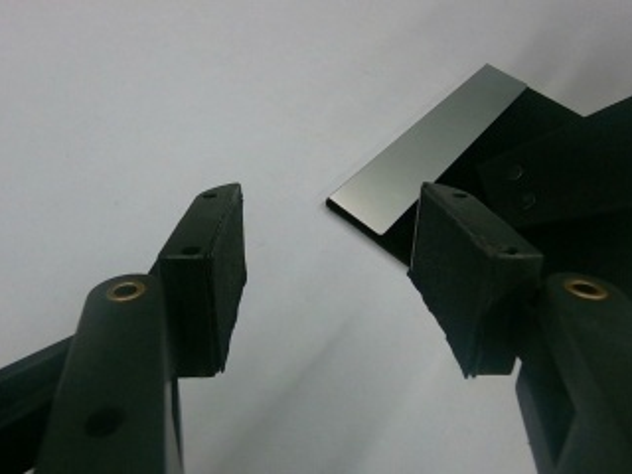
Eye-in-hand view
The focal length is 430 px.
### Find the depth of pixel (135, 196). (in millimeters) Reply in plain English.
Relative to the camera, pixel (135, 196) sits at a depth of 180 mm.

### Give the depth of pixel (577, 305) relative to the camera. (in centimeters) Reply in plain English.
From the viewpoint of this photo, pixel (577, 305) is 7.2 cm away.

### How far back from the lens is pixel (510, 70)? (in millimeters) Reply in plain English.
Looking through the camera, pixel (510, 70) is about 280 mm away.

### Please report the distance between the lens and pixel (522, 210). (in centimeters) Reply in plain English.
Pixel (522, 210) sits 19.1 cm from the camera.

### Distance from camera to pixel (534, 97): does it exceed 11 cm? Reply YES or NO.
YES

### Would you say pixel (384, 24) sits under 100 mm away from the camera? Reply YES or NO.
NO

